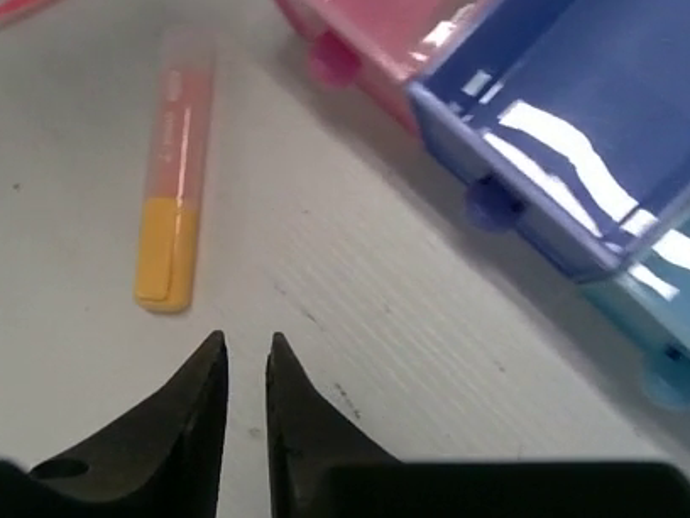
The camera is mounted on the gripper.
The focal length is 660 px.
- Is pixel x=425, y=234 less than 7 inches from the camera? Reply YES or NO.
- NO
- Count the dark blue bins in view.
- One
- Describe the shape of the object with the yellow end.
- Long, narrow and rounded
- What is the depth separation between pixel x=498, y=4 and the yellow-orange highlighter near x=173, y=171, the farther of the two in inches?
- 2.9 inches
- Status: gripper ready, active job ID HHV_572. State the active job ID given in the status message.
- The active job ID is HHV_572.
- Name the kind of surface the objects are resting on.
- A light, whitish flat surface
